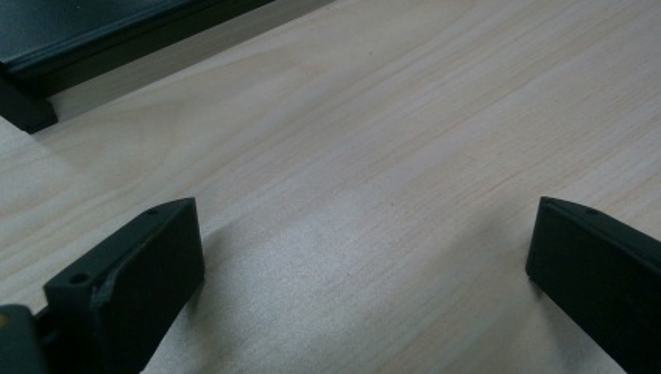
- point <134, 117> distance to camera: 14.0 centimeters
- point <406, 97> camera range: 14.4 centimeters
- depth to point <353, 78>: 15.0 centimeters
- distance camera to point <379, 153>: 13.1 centimeters
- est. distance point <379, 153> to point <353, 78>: 4.1 centimeters
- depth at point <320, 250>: 11.3 centimeters
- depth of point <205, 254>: 11.1 centimeters
